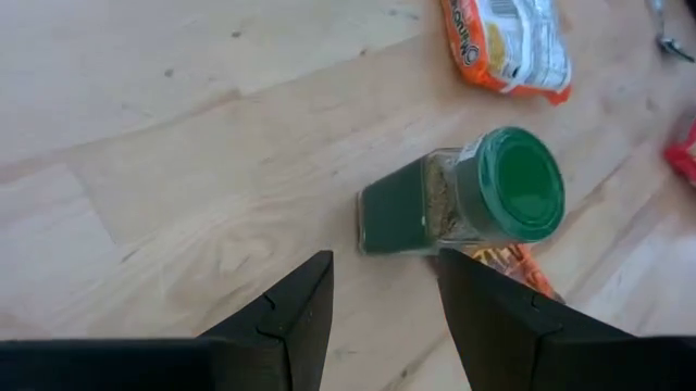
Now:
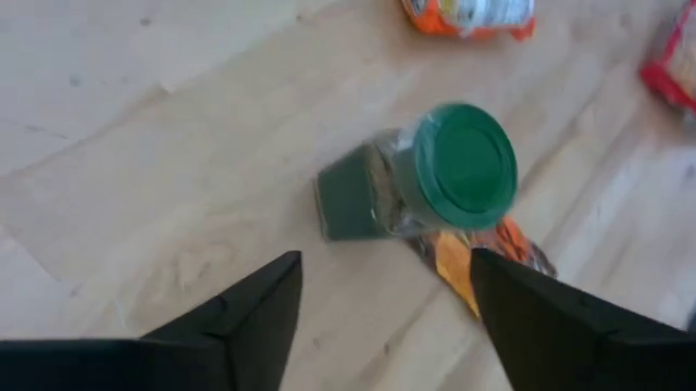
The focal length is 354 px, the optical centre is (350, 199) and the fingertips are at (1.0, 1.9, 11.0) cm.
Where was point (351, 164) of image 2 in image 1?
[407, 174]
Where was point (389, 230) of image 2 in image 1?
[439, 239]
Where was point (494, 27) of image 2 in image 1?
[534, 87]
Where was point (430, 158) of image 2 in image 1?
[491, 169]
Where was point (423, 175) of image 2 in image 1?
[484, 183]
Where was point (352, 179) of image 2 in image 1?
[406, 188]
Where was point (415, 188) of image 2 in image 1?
[476, 194]
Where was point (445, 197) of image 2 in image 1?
[502, 205]
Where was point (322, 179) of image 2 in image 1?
[368, 192]
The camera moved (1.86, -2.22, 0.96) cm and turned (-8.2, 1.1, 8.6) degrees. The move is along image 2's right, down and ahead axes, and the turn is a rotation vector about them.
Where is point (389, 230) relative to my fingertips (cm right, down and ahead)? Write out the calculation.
Match in image 1: (439, 239)
Lens distortion: small
With the camera's turn undone = (439, 239) rotated by (8.2, -1.1, -8.6) degrees = (433, 175)
Disparity in y = 175 − 230 = -55 px
Pixels from centre = 175 − 199 = -24 px
Depth = (focal length × move down − pixels from centre × move ahead) / disparity = (354 × (-2.22) − (-24) × 0.96) / (-55) = (-785.88 − (-23.04)) / (-55) = -762.84 / (-55) = 13.9 cm
Right of the camera = (x − centre x) × depth / focal length = (389 − 350) × 13.9 / 354 = 1.5 cm
Down from the camera = (y − centre y) × depth / focal length = (230 − 199) × 13.9 / 354 = 1.2 cm
From the fingertips = (right, down, depth) − fingertips = (1.5, 1.2, 13.9) − (1.0, 1.9, 11.0) = (0.5, -0.7, 2.9) cm
Between the fingers? no
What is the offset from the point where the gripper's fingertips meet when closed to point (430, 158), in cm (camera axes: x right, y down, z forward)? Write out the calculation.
Match in image 1: (491, 169)
Lens distortion: small
With the camera's turn undone = (491, 169) rotated by (8.2, -1.1, -8.6) degrees = (477, 97)
Disparity in y = 97 − 158 = -61 px
Pixels from centre = 97 − 199 = -102 px
Depth = (focal length × move down − pixels from centre × move ahead) / disparity = (354 × (-2.22) − (-102) × 0.96) / (-61) = (-785.88 − (-97.92)) / (-61) = -687.96 / (-61) = 11.3 cm
Right of the camera = (x − centre x) × depth / focal length = (430 − 350) × 11.3 / 354 = 2.6 cm
Down from the camera = (y − centre y) × depth / focal length = (158 − 199) × 11.3 / 354 = -1.3 cm
From the fingertips = (right, down, depth) − fingertips = (2.6, -1.3, 11.3) − (1.0, 1.9, 11.0) = (1.6, -3.2, 0.3) cm
Between the fingers? no
